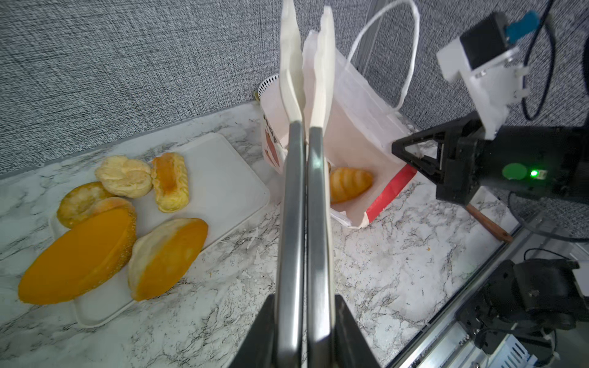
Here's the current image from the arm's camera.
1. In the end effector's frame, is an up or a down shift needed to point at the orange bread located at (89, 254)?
You'd move down.
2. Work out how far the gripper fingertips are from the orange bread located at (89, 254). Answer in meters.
Distance is 0.416 meters.
